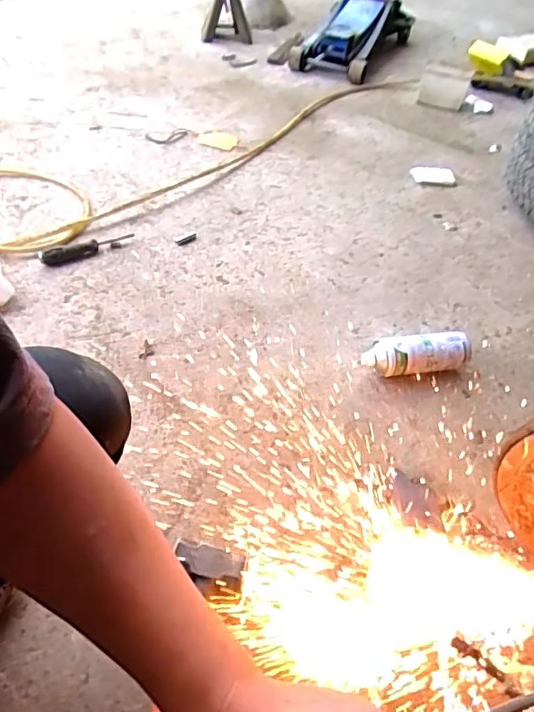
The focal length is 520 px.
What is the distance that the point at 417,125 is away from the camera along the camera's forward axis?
143.7 cm

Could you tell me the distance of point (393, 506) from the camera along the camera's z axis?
749 millimetres

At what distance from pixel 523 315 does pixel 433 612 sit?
62.0cm

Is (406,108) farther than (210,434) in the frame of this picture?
Yes

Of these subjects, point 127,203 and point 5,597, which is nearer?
point 5,597

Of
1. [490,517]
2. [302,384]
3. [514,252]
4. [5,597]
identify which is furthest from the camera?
[514,252]

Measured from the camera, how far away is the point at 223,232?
1.124m

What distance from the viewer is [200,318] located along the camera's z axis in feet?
3.156

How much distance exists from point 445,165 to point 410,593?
3.510 ft

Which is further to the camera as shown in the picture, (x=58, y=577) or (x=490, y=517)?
(x=490, y=517)

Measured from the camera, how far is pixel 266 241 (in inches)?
44.22

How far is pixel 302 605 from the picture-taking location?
64.9cm

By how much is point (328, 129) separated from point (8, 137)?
85.4 cm

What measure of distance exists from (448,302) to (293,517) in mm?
548

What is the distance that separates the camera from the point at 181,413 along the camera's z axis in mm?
823

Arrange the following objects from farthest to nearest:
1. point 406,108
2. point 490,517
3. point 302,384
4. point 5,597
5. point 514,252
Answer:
point 406,108 > point 514,252 > point 302,384 > point 490,517 > point 5,597

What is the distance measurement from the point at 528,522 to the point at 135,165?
1.133m

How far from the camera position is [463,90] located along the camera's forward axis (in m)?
1.466

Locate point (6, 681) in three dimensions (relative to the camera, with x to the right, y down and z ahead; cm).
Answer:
(-29.1, 36.3, 58.8)

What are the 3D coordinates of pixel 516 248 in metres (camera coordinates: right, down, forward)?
(0.543, -0.235, 1.135)

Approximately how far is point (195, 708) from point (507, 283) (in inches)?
39.62

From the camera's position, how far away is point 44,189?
46.93 inches

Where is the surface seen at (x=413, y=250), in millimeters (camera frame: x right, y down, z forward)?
(316, -229, 1122)
